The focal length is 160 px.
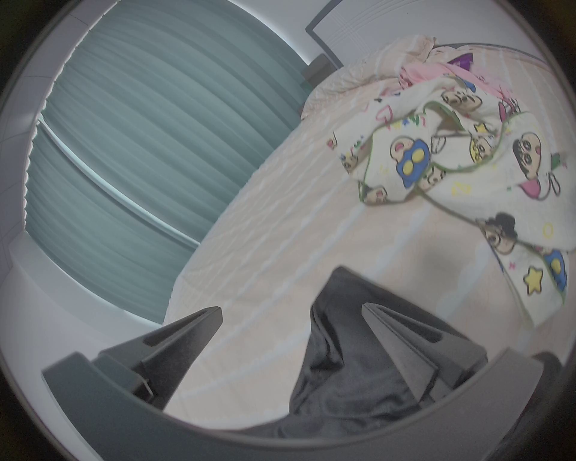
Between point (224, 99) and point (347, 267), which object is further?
point (224, 99)

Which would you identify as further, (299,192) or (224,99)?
(224,99)

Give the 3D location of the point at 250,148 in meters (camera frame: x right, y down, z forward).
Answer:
(-0.289, -0.642, 1.110)

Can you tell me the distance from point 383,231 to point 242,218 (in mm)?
480

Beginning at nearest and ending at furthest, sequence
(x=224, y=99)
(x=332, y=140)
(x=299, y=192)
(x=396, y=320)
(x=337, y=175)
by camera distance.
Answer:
(x=396, y=320) → (x=332, y=140) → (x=337, y=175) → (x=299, y=192) → (x=224, y=99)

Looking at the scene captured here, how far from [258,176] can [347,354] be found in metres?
0.771

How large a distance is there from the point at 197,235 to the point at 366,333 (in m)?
1.468

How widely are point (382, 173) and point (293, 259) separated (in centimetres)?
17.4

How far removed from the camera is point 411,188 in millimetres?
128

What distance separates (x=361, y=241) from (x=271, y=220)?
9.36 inches

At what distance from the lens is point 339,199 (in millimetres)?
245

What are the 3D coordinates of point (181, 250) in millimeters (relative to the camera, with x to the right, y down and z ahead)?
(-987, 181, 1276)

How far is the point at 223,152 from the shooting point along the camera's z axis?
1059 millimetres

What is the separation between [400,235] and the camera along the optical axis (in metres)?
0.145

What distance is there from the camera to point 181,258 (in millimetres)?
1310

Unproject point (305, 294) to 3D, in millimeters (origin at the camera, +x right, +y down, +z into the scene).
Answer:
(23, 84, 194)

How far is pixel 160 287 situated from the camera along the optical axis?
1.371 meters

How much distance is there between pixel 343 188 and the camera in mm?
252

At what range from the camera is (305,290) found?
19.8 cm

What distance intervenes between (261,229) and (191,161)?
1041 mm

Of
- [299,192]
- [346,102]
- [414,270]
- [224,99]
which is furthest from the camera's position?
[224,99]

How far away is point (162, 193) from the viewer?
1.016m

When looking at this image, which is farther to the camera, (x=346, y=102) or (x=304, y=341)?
(x=346, y=102)
